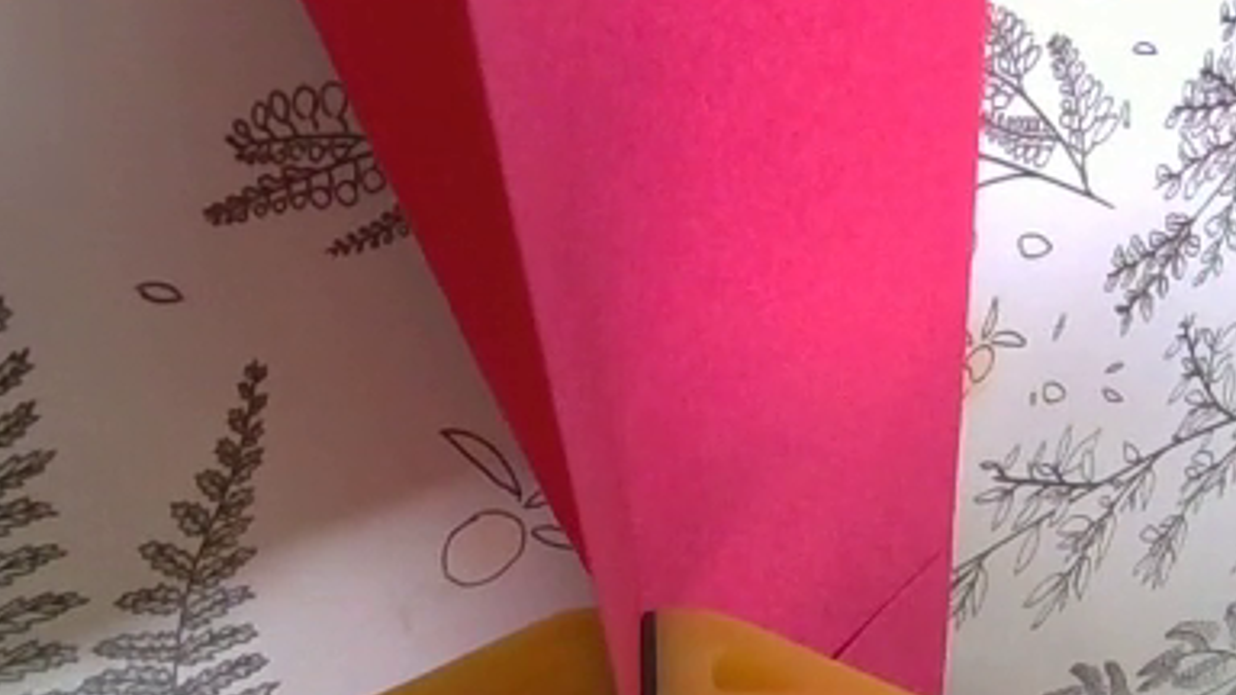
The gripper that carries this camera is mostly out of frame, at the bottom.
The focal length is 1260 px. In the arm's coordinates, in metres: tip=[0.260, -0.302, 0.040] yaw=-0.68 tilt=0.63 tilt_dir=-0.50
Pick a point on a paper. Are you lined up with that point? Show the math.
Paper: pixel (674, 85)
Going straight down, the gripper lands at: (470, 514)
Offset right in the image ≈ 0.018 m
Offset up in the image ≈ 0.038 m
Image right, in the arm's axes = (cos(yaw), sin(yaw)) = (cos(-0.68), sin(-0.68)) = (0.778, -0.629)
Image up, in the arm's axes = (-sin(yaw), cos(yaw)) = (0.629, 0.778)
Move = offset right × image right + offset up × image up = 0.018 × (0.778, -0.629) + 0.038 × (0.629, 0.778) = (0.038, 0.018) m
New position = tip + move = (0.260, -0.302) + (0.038, 0.018) = (0.298, -0.284) m
Distance to move = √(0.038² + 0.018²) = 0.042 m
Lined up (within 0.02 m)? 0.042 ≥ 0.02, so no
